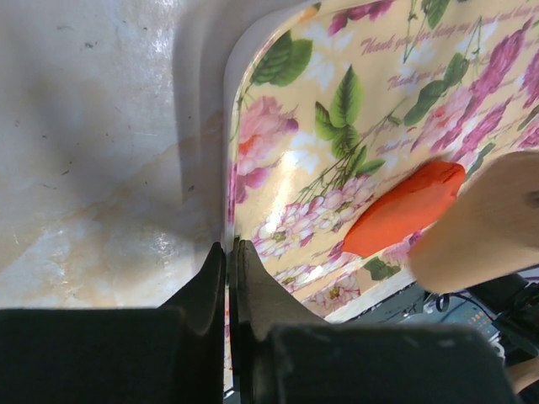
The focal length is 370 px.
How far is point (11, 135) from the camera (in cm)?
8.1
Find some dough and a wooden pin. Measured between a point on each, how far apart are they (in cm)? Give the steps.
Dough: at (406, 210), depth: about 20.6 cm
Wooden pin: at (503, 215), depth: about 15.9 cm
Difference in the image plane: about 2.1 cm
Depth difference = 20.6 - 15.9 = 4.7 cm
Total distance = sqrt(difference in the image plane^2 + depth difference^2) = sqrt(2.1^2 + 4.7^2) = 5.1 cm
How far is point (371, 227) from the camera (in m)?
0.21
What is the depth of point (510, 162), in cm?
16.6
